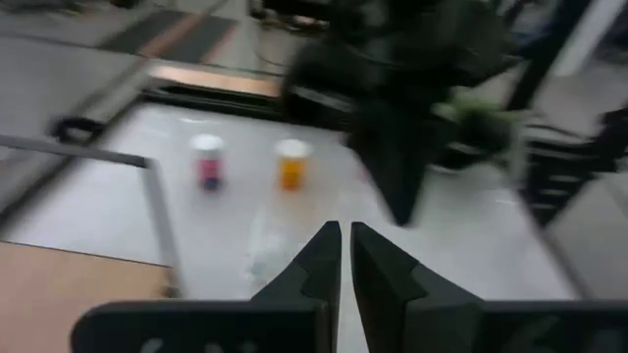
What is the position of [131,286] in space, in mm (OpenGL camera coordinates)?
(-174, -101, -297)

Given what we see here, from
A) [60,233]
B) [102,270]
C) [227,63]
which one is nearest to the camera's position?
[102,270]

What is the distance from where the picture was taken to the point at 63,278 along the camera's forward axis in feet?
0.963

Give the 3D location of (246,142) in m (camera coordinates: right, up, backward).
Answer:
(-0.125, 0.066, -0.568)

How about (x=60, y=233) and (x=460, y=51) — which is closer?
(x=460, y=51)

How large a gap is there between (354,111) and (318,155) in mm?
348

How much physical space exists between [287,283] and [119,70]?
288.4 cm

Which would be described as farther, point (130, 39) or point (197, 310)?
point (130, 39)

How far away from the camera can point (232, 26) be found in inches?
132.60

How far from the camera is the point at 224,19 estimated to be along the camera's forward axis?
3524mm

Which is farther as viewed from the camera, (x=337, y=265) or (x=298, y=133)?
(x=298, y=133)

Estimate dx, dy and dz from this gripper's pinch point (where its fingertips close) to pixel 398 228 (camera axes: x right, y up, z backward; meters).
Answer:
(0.108, -0.052, -0.349)

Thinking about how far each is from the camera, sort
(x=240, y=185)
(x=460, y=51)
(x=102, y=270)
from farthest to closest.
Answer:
(x=240, y=185), (x=102, y=270), (x=460, y=51)

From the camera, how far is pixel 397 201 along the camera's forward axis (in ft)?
0.701

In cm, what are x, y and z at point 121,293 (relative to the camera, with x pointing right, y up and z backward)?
(-18.0, -10.5, -29.0)

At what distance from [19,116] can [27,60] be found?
804mm

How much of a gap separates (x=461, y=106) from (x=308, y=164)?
0.862ft

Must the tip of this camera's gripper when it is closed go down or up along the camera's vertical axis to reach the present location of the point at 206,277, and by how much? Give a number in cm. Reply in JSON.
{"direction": "down", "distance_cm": 9.3}

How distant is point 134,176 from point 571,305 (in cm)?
52.5

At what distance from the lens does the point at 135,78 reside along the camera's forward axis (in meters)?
2.314

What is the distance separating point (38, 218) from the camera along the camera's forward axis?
39.2 centimetres

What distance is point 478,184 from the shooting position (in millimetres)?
564

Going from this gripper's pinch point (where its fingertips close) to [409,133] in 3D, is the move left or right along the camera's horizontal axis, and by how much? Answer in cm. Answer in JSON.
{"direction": "right", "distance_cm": 5.4}

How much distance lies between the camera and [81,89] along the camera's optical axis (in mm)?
2116

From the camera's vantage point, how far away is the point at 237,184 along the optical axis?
484mm

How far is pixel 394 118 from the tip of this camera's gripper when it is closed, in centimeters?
12.9

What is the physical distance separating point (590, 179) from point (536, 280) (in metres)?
0.390
